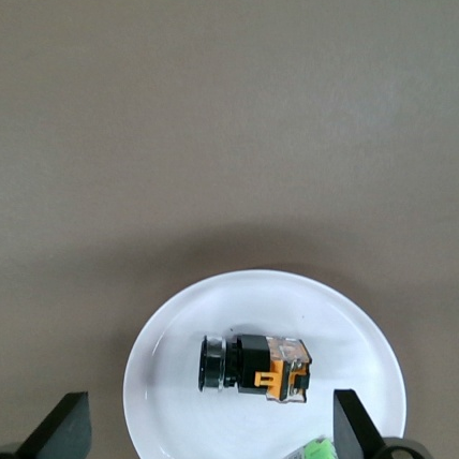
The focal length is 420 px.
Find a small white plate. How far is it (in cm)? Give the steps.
Location: (212, 446)
Endpoints: (129, 431), (375, 327)
Apparent span = √((375 - 129)² + (431 - 327)²) = 267 px
Physical span ≈ 17.9 cm
Distance from the camera = focal length · physical span / apparent span = 420 · 17.9 / 267 = 28.2 cm
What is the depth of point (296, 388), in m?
0.25
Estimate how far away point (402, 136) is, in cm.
25.3
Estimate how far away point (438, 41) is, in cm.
24.3
